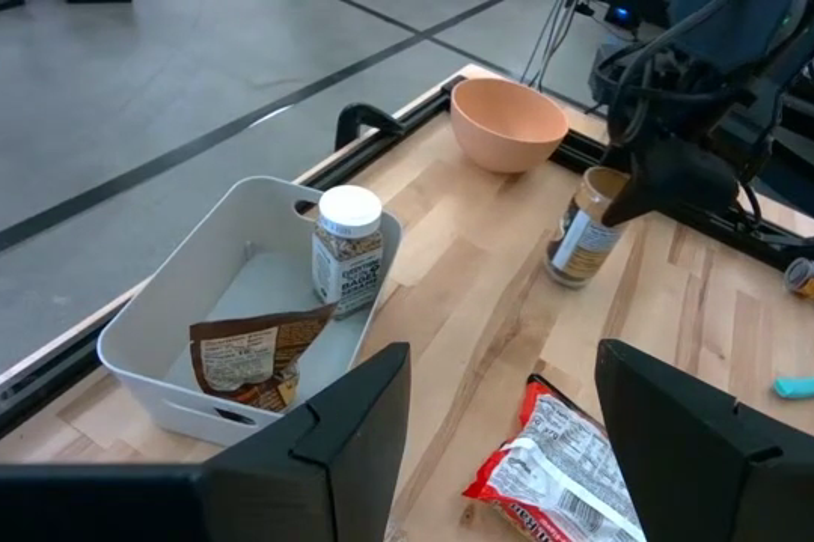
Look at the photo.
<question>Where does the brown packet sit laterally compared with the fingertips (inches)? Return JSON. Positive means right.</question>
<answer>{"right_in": -5.2}</answer>
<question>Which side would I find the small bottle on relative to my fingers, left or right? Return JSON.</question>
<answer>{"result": "left"}</answer>
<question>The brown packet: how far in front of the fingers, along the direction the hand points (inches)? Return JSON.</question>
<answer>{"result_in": 6.0}</answer>
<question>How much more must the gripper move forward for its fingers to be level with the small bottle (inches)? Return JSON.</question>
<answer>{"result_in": 9.7}</answer>
